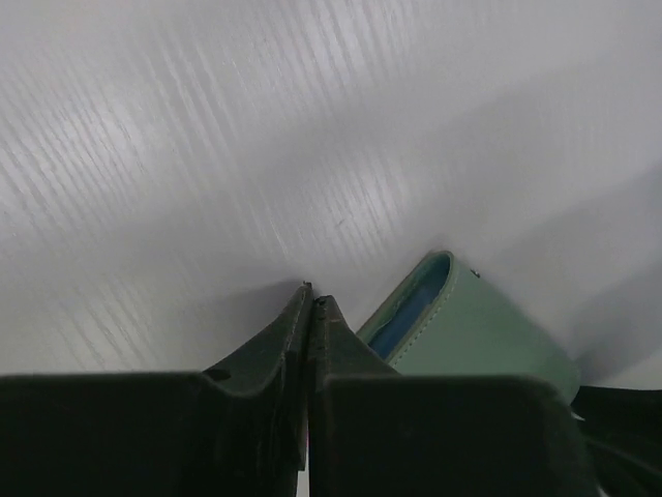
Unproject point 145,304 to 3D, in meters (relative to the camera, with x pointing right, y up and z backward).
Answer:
(-0.062, -0.017, -0.133)

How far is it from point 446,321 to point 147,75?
130 mm

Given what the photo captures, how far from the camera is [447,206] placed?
155 millimetres

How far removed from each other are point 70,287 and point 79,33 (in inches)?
2.85

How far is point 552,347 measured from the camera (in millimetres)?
189

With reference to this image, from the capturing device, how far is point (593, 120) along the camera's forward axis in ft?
0.530

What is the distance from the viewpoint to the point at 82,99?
11.0 cm

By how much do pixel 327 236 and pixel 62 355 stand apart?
9.6 centimetres

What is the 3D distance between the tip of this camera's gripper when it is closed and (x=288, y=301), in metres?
0.010

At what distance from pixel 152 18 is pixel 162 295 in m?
0.082

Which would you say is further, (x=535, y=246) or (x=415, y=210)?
(x=535, y=246)

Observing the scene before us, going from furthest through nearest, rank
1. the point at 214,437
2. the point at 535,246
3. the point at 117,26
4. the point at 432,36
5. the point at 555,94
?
the point at 535,246 → the point at 555,94 → the point at 432,36 → the point at 117,26 → the point at 214,437

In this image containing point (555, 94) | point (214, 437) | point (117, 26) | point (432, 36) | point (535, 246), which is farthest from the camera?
point (535, 246)

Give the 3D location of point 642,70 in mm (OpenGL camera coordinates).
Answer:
(124, 73, -161)

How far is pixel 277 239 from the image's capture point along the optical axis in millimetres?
139

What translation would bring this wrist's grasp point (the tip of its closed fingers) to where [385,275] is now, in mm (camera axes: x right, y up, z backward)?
(26, 10, -7)

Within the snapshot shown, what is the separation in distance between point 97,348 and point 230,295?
0.046 metres

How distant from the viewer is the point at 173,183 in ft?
0.405

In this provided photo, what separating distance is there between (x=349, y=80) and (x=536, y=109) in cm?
7.6

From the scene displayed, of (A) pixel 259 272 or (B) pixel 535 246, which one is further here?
(B) pixel 535 246

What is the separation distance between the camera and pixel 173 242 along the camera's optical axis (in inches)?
5.09

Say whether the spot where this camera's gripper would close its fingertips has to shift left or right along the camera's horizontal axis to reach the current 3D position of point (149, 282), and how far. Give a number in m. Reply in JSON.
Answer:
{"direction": "left", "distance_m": 0.054}

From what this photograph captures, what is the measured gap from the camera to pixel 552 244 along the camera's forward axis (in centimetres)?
17.7

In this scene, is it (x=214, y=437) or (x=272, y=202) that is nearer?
(x=214, y=437)

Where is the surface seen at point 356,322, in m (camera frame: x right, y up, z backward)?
(0.009, -0.027, -0.160)

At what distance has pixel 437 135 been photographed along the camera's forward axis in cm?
14.4

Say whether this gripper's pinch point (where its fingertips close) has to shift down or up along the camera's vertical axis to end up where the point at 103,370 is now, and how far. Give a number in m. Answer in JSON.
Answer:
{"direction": "down", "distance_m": 0.021}
